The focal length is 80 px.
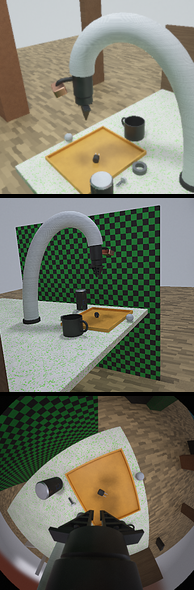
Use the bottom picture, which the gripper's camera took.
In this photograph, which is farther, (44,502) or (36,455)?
(36,455)

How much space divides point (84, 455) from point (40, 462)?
0.762m

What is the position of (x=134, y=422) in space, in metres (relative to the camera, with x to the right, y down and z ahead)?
(0.518, -0.972, 0.649)

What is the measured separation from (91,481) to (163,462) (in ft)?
4.009

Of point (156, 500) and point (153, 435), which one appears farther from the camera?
point (156, 500)

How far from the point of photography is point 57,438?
0.466 meters

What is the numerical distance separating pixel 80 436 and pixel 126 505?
2.539 feet

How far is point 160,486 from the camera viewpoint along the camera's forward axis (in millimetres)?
929

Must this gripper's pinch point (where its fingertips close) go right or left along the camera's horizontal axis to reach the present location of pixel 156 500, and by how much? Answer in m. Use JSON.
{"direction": "right", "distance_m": 0.985}

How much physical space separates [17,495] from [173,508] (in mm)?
2409

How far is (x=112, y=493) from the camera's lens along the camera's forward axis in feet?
1.091

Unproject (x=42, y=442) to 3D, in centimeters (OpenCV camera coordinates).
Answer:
(-41.0, -38.6, 38.7)

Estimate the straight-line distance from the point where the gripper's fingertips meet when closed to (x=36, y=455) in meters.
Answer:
0.764

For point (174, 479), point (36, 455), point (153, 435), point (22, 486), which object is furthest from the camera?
point (22, 486)

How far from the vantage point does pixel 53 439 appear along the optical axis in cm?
45.0

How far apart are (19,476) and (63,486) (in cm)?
82.3

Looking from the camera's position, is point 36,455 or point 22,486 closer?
point 36,455

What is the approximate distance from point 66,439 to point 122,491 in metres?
0.683

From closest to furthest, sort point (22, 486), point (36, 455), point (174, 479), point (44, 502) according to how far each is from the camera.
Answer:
point (44, 502), point (36, 455), point (174, 479), point (22, 486)

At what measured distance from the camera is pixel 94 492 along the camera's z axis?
33.2cm

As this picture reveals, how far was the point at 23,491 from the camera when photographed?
34.1 centimetres

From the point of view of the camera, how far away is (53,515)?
0.385 metres

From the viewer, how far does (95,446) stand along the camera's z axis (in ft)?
0.896

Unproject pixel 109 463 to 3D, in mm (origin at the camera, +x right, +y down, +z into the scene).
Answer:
(51, -120, 293)

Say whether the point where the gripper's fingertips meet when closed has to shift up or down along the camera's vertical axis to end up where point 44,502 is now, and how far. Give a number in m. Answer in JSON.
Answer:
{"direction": "down", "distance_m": 0.025}

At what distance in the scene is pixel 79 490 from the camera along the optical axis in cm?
33.1

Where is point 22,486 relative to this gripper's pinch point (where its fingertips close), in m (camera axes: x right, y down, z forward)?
(-1.398, -0.164, 0.837)
